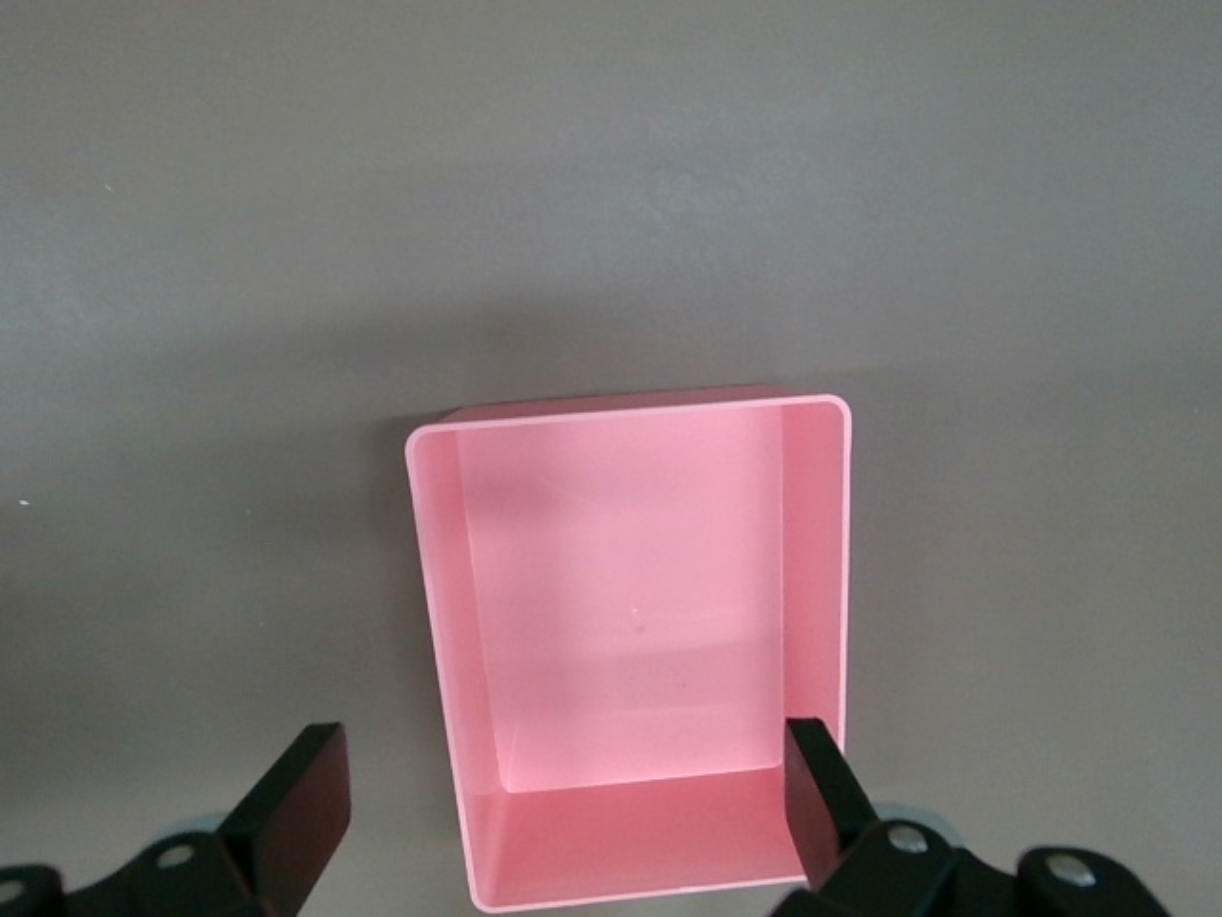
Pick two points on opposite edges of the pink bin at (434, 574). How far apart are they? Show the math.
Real span: about 24.3 cm
Edges: (435, 666), (846, 626)
Span in the image = sqrt((846 - 435)^2 + (666 - 626)^2) = 413 px
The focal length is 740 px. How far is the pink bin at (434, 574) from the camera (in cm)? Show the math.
Distance = focal length * real span / span in the image = 740 * 24.3 / 413 = 43.5 cm
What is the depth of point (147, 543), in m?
0.498
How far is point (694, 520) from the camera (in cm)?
51.5
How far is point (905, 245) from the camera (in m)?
0.477
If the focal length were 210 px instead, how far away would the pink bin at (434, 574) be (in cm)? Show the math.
Distance = focal length * real span / span in the image = 210 * 24.3 / 413 = 12.4 cm
